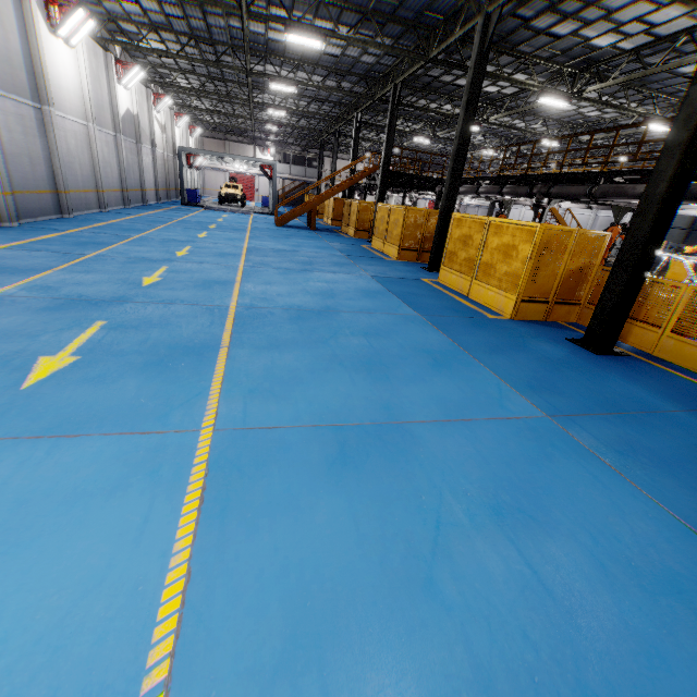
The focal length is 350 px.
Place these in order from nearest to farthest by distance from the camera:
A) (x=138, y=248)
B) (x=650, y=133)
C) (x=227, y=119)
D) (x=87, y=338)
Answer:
(x=87, y=338), (x=138, y=248), (x=650, y=133), (x=227, y=119)

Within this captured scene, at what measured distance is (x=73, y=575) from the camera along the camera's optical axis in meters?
2.05

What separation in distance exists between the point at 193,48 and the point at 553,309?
24407mm

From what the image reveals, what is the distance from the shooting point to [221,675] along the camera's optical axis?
1.72 m

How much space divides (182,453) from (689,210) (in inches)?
731

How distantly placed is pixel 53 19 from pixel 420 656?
23192 millimetres

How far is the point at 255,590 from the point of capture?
2100 millimetres

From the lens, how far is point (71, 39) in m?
15.0

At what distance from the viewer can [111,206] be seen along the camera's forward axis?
66.5 ft

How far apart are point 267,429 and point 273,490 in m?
0.81

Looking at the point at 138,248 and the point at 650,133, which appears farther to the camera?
the point at 650,133

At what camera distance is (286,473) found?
9.87ft

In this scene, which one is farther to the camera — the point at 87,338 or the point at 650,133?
the point at 650,133

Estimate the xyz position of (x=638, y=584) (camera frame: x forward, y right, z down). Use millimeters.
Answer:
(2447, 2038, 1656)

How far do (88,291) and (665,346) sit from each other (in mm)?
11552

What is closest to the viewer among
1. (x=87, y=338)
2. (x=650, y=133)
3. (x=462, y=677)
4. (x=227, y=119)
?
(x=462, y=677)

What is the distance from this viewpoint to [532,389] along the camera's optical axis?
16.8ft

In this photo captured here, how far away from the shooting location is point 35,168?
43.6 feet

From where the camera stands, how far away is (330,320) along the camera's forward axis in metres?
6.85

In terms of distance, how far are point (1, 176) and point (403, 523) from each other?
15.9 m

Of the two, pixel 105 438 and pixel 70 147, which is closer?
pixel 105 438

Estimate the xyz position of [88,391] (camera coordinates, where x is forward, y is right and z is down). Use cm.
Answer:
(374, -279, 46)

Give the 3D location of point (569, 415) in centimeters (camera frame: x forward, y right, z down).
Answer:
(454, 287, 87)
